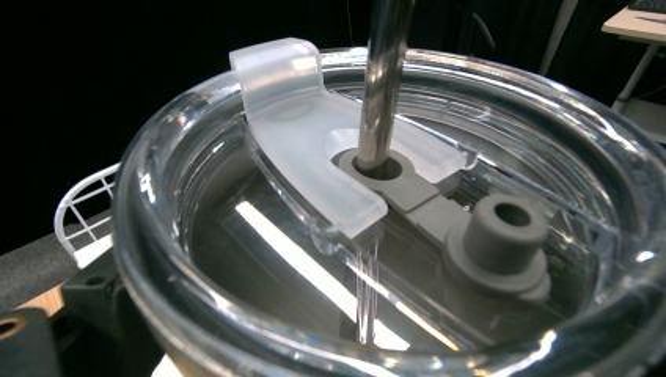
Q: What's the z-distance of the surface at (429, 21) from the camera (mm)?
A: 1384 millimetres
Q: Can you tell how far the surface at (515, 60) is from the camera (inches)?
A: 67.5 inches
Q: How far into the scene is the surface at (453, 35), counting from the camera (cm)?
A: 143.0 centimetres
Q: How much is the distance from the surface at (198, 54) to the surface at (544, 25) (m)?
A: 1.529 metres
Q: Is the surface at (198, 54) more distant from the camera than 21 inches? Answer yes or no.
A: yes
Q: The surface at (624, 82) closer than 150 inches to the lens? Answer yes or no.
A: yes
